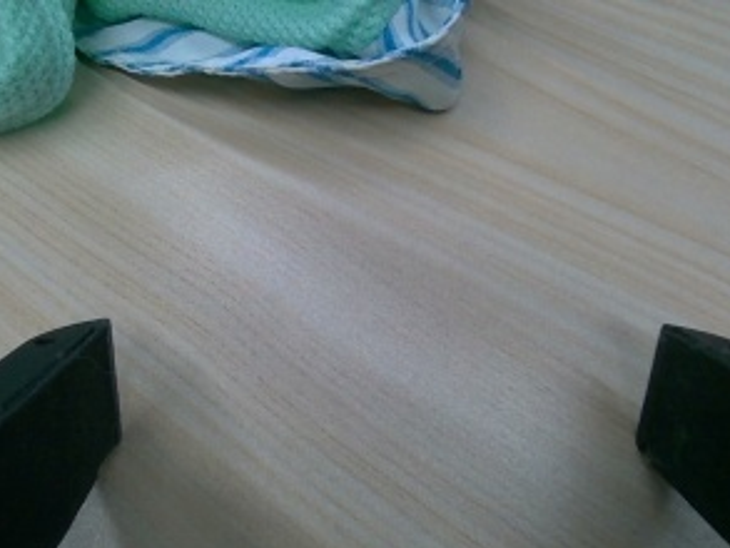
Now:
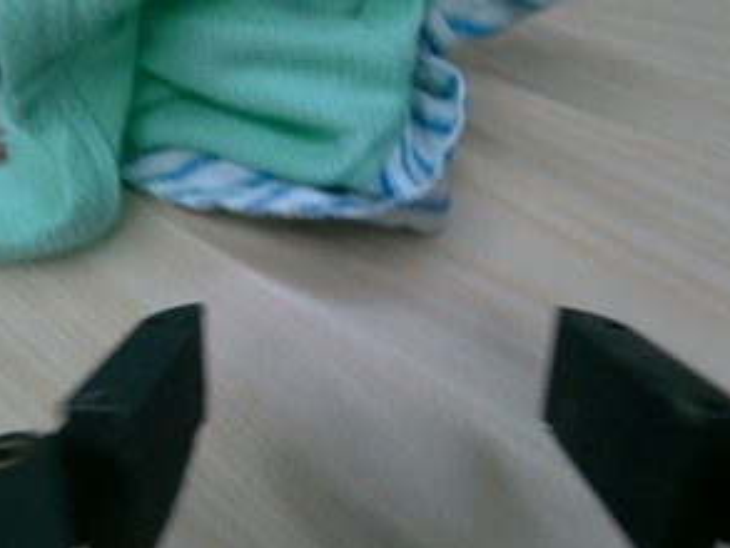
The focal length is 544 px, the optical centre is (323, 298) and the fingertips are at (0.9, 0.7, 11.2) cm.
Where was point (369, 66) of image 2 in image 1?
out of view
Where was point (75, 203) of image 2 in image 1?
[19, 57]
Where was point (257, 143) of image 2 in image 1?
[239, 4]
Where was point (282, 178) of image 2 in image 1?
[268, 43]
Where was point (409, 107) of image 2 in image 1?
out of view
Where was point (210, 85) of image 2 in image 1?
out of view
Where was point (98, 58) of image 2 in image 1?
out of view
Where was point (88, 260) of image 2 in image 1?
[38, 139]
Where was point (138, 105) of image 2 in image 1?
out of view
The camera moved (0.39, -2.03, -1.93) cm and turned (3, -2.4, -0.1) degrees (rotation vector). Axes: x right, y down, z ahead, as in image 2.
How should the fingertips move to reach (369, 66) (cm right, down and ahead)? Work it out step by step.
In image 1: out of view, so can't triangulate
Estimated depth ~ 14.5 cm
Right of the camera = (x - centre x) * depth / focal length = (369 - 323) * 14.5 / 544 = 1.2 cm
Down from the camera = (y - centre y) * depth / focal length = (66 - 298) * 14.5 / 544 = -6.2 cm
From the fingertips = (right, down, depth) - fingertips = (1.2, -6.2, 14.5) - (0.9, 0.7, 11.2) = (0.3, -6.9, 3.3) cm
Between the fingers? no
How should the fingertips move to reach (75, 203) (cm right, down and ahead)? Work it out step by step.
In image 1: (19, 57)
Lens distortion: small
Without the rotation = (19, 57) rotated by (-3, 2.4, 0.1) degrees = (55, 95)
Disparity in y = 95 - 203 = -108 px
Pixels from centre = 95 - 298 = -203 px
Depth = (focal length * move down - pixels from centre * move ahead) / disparity = (544 * (-2.03) - (-203) * (-1.93)) / (-108) = (-1104.32 - 391.79) / (-108) = -1496.11 / (-108) = 13.9 cm
Right of the camera = (x - centre x) * depth / focal length = (75 - 323) * 13.9 / 544 = -6.3 cm
Down from the camera = (y - centre y) * depth / focal length = (203 - 298) * 13.9 / 544 = -2.4 cm
From the fingertips = (right, down, depth) - fingertips = (-6.3, -2.4, 13.9) - (0.9, 0.7, 11.2) = (-7.2, -3.1, 2.7) cm
Between the fingers? no
